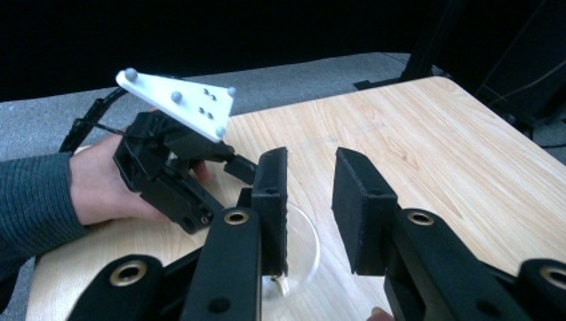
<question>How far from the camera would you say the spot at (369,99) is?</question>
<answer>Roughly 17.7 in from the viewpoint.</answer>
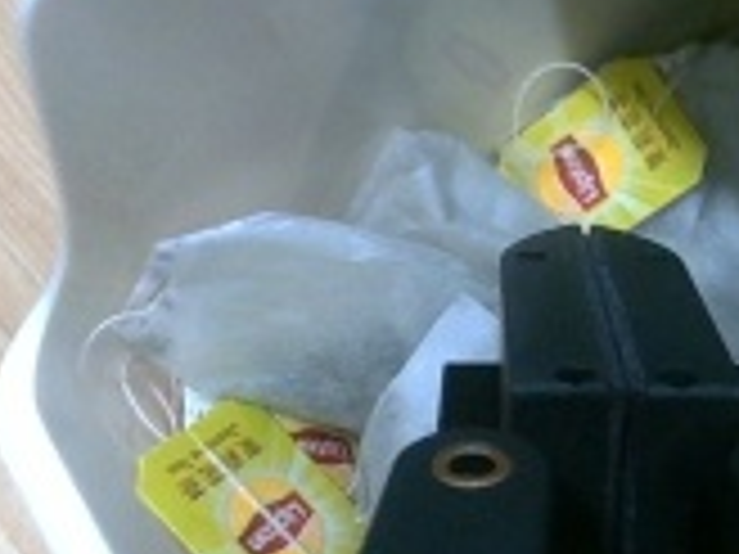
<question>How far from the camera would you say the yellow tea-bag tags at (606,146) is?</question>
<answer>Roughly 6.3 in from the viewpoint.</answer>
